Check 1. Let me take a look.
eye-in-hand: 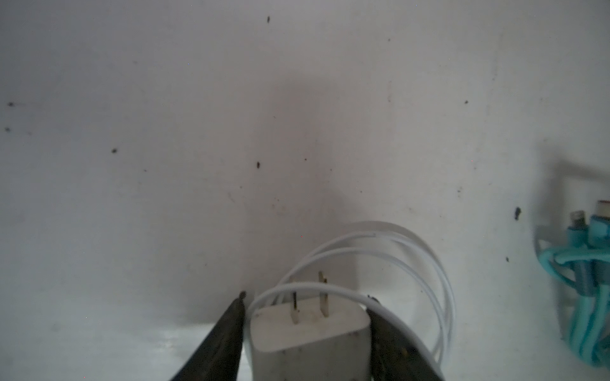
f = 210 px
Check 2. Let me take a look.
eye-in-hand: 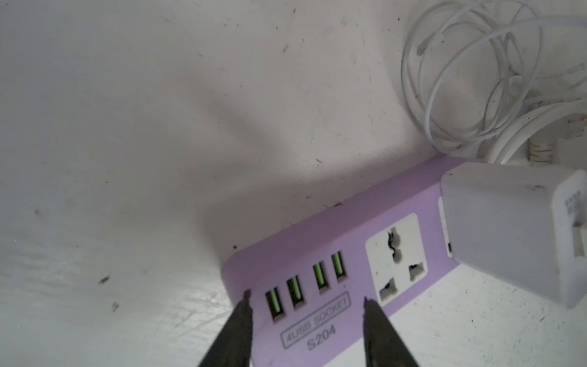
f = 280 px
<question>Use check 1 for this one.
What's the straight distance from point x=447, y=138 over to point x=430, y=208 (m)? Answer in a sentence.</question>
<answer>The estimated distance from point x=430, y=208 to point x=447, y=138 is 0.033 meters.</answer>
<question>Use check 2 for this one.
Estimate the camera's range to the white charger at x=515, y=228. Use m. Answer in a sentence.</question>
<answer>Seen from the camera, the white charger at x=515, y=228 lies at a depth of 0.118 meters.</answer>
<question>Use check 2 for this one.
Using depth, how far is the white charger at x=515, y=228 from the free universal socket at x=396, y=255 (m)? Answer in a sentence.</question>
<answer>The distance separating the white charger at x=515, y=228 and the free universal socket at x=396, y=255 is roughly 0.052 meters.</answer>
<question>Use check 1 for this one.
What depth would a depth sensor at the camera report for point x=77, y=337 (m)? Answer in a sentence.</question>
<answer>Point x=77, y=337 lies at roughly 0.087 meters from the camera.</answer>
